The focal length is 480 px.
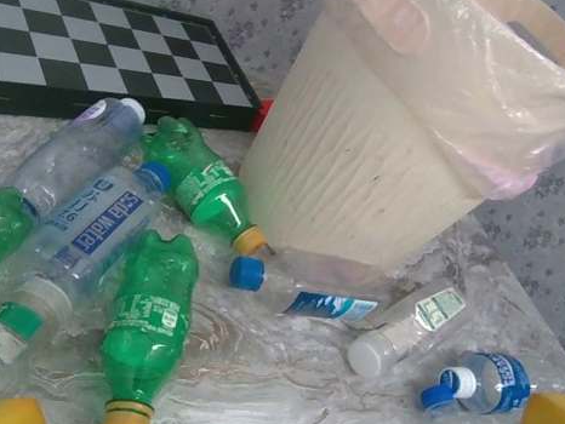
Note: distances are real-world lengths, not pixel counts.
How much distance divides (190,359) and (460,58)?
11.91 inches

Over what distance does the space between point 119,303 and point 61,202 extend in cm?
9.4

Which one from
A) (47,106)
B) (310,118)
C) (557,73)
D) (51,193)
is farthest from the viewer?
(47,106)

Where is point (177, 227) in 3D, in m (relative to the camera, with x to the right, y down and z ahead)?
(-0.104, 0.015, 0.470)

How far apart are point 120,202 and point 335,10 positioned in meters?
0.231

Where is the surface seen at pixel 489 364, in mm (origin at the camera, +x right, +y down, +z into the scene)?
(213, 157, 482)

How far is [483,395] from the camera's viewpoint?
0.473 metres

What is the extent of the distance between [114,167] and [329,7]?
222mm

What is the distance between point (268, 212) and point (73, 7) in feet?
1.059

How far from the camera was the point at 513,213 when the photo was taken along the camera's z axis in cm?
83.8

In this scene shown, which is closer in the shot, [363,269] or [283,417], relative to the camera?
[283,417]

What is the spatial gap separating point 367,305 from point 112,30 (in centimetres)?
41.9

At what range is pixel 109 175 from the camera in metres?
0.394

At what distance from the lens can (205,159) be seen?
461 mm

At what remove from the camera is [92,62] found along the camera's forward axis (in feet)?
1.638

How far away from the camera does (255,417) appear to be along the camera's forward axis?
37.9 cm

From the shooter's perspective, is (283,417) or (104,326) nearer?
(104,326)

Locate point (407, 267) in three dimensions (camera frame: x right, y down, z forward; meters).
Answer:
(0.163, 0.072, 0.619)

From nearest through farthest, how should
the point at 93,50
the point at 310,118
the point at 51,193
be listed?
the point at 51,193 → the point at 310,118 → the point at 93,50

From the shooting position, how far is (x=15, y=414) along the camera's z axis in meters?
0.081

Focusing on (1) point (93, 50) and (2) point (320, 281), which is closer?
(2) point (320, 281)

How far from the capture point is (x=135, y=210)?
0.384 meters

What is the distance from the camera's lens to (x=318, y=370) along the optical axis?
442 millimetres
